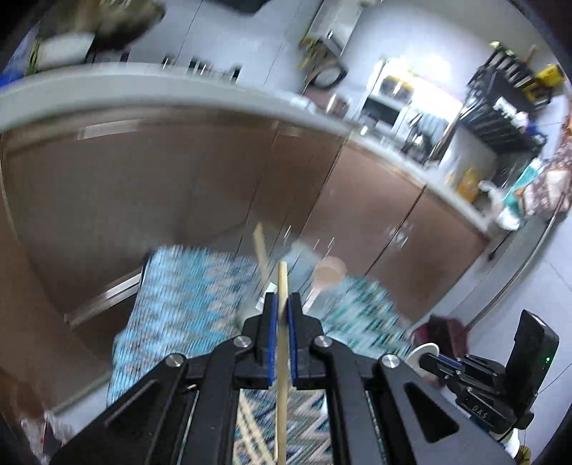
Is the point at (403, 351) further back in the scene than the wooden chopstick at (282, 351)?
yes
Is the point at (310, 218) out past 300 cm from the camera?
no
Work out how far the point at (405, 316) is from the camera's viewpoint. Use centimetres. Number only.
110.4
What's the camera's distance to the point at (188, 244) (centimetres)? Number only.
49.0
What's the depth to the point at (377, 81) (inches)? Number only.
45.9
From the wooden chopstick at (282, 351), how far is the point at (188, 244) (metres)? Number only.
0.440
